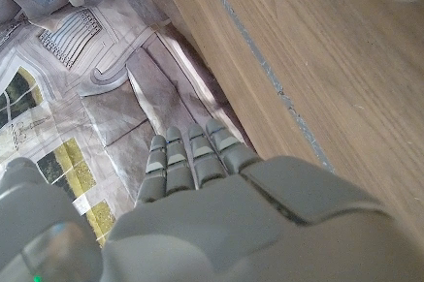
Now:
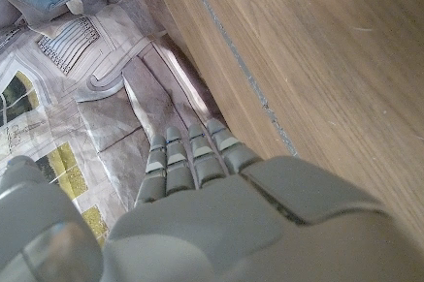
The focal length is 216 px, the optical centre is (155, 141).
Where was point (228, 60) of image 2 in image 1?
[239, 46]
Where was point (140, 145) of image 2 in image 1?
[146, 138]
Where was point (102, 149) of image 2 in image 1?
[108, 143]
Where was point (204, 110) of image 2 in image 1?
[211, 101]
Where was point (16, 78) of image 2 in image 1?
[19, 74]
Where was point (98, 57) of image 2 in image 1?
[101, 50]
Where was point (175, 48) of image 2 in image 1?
[179, 37]
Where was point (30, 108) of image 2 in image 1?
[34, 104]
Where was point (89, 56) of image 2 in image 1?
[92, 49]
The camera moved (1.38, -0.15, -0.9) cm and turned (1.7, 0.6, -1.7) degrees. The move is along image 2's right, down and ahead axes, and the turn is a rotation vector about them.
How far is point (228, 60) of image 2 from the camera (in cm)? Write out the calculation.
Match in image 1: (239, 46)
Lens distortion: small, but non-square pixels can throw off triangulation
Depth ~ 38.6 cm
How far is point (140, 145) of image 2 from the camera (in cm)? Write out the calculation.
Match in image 1: (146, 138)
Lens distortion: small
Corrected for the turn = (146, 138) rotated by (-1.7, -0.6, 1.7) degrees = (144, 144)
Parallax in x = 144 - 140 = 4 px, too small to triangulate
Depth ~ 61.9 cm
